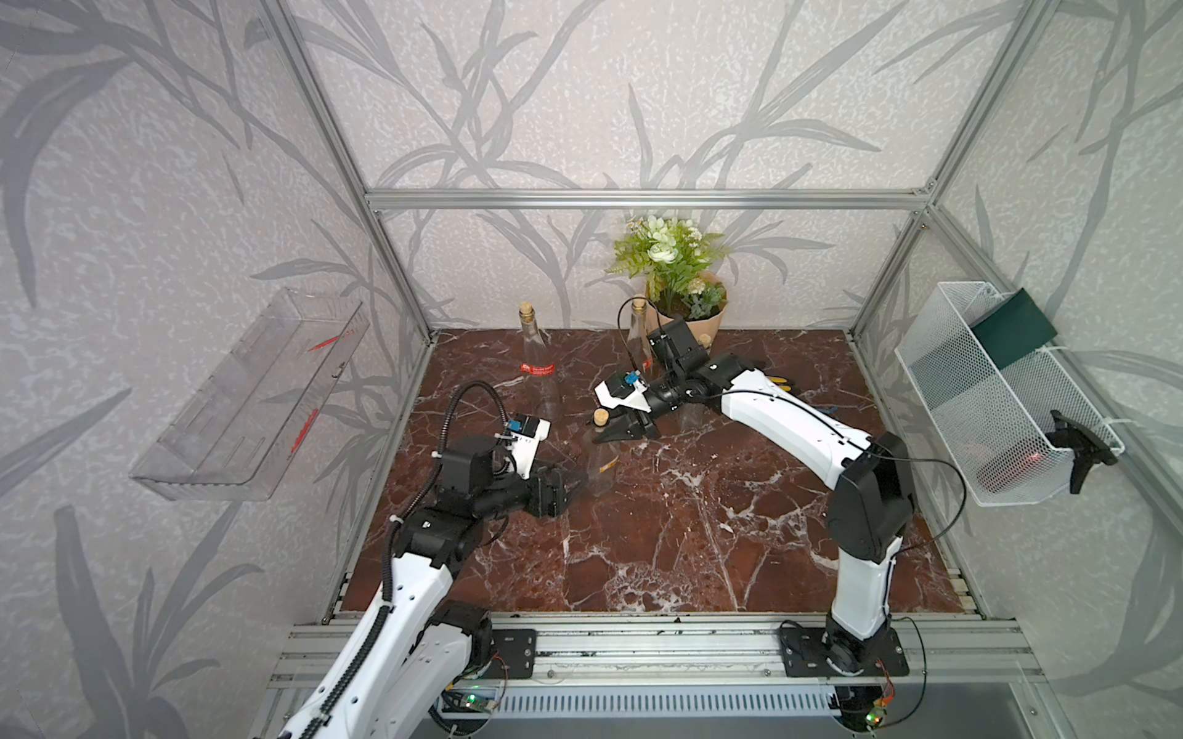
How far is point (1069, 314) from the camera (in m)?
0.69
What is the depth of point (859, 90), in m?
0.83
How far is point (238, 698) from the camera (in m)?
0.68
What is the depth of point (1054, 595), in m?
0.72
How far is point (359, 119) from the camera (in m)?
0.85
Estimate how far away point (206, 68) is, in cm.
62.2
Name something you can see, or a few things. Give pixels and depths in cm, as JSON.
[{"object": "dark green card", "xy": [1010, 332], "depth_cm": 74.2}, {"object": "green artificial plant", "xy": [676, 258], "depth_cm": 96.0}, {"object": "black spray bottle trigger", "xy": [1090, 448], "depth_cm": 55.2}]
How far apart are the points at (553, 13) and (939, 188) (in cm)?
81.2
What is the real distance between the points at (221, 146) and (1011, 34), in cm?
124.1
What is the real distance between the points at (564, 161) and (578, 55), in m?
0.19
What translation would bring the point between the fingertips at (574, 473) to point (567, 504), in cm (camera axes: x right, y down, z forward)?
-0.2, 2.9, -7.4
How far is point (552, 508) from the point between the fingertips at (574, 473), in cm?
9.8
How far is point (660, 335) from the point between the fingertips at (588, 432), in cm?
19.6
